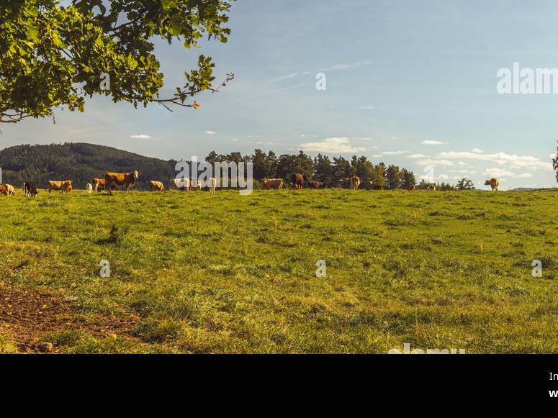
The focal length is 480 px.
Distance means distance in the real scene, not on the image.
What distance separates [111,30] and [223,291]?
7.89 metres

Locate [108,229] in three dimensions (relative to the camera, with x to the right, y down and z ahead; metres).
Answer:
(-8.21, 1.01, 22.11)

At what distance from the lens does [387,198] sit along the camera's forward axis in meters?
38.2

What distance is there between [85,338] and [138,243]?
11224 mm

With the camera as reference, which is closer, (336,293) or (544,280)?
(336,293)

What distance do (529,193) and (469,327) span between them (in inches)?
1480

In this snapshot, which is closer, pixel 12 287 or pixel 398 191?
pixel 12 287

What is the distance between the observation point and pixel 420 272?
61.6 feet

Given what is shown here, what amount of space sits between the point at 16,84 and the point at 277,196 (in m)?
30.3

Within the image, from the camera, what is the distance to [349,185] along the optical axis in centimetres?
5888

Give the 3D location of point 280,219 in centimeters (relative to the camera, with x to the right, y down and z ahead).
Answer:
(0, 60, 2836)

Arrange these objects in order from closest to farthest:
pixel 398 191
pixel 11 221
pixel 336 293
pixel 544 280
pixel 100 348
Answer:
pixel 100 348 → pixel 336 293 → pixel 544 280 → pixel 11 221 → pixel 398 191

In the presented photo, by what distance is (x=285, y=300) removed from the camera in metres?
13.1

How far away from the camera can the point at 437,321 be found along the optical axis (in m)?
12.4

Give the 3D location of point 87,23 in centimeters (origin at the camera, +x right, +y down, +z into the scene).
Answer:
(-314, -305, 749)

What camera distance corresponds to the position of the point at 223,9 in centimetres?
734

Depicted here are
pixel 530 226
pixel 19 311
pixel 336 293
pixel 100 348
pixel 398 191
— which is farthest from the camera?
pixel 398 191

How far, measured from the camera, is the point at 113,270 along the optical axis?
15022 mm

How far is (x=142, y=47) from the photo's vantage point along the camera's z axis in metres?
7.60

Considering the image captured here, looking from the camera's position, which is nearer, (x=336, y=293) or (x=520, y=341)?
(x=520, y=341)

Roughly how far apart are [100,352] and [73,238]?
13159mm

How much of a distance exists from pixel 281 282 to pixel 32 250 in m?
9.18

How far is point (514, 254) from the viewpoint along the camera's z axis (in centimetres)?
2304
